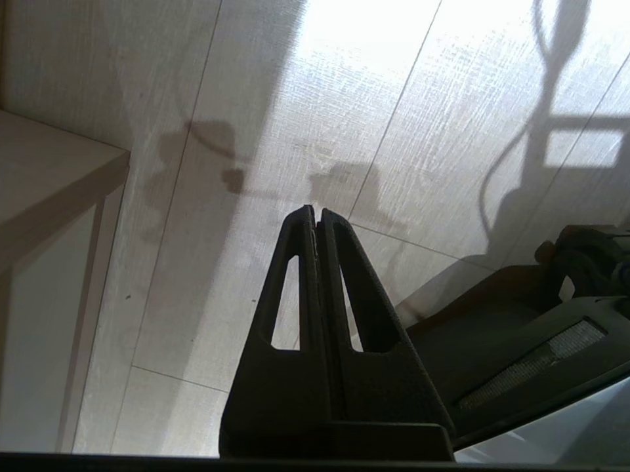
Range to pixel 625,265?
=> 16.3 inches
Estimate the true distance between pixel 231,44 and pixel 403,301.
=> 14.0 inches
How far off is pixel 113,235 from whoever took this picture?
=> 18.7 inches
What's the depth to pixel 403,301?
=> 21.3 inches
